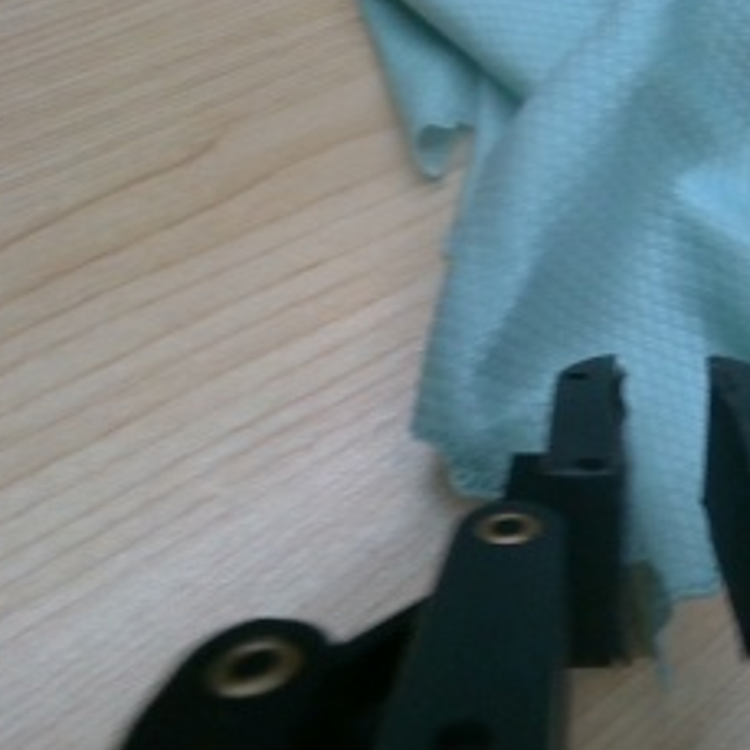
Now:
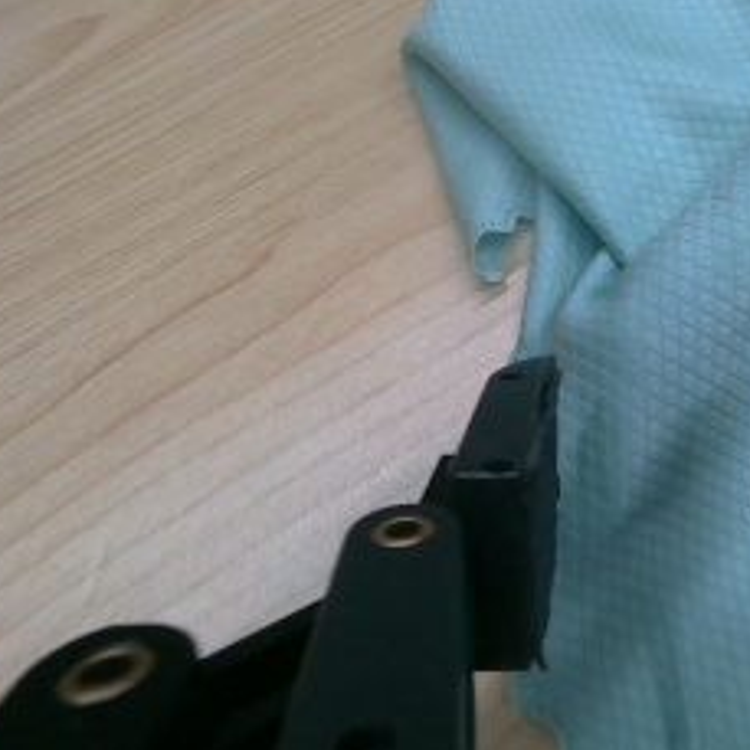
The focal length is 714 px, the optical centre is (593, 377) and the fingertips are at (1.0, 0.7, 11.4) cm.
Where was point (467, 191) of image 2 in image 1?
[411, 100]
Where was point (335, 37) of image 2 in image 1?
out of view
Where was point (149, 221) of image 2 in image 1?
[90, 109]
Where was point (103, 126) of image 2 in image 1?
[48, 24]
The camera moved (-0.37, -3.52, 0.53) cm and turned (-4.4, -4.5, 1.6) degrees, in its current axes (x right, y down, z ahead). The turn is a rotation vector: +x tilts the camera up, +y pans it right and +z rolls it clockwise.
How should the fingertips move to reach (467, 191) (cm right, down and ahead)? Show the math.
In image 1: (411, 100)
Lens distortion: small
Corrected for the turn = (411, 100) rotated by (4.4, 4.5, -1.6) degrees = (456, 45)
Shift in y = 45 − 191 = -146 px
Pixels from centre = 45 − 377 = -332 px
Depth = (focal length × move down − pixels from centre × move ahead) / shift = (714 × (-3.52) − (-332) × 0.53) / (-146) = (-2513.28 − (-175.96)) / (-146) = -2337.32 / (-146) = 16.0 cm
Right of the camera = (x − centre x) × depth / focal length = (467 − 593) × 16.0 / 714 = -2.8 cm
Down from the camera = (y − centre y) × depth / focal length = (191 − 377) × 16.0 / 714 = -4.2 cm
From the fingertips = (right, down, depth) − fingertips = (-2.8, -4.2, 16.0) − (1.0, 0.7, 11.4) = (-3.8, -4.9, 4.6) cm
Between the fingers? no
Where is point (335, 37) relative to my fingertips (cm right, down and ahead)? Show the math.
In image 1: out of view, so can't triangulate
Estimated depth ≈ 18.2 cm
Right of the camera = (x − centre x) × depth / focal length = (335 − 593) × 18.2 / 714 = -6.6 cm
Down from the camera = (y − centre y) × depth / focal length = (37 − 377) × 18.2 / 714 = -8.7 cm
From the fingertips = (right, down, depth) − fingertips = (-6.6, -8.7, 18.2) − (1.0, 0.7, 11.4) = (-7.6, -9.4, 6.8) cm
Between the fingers? no
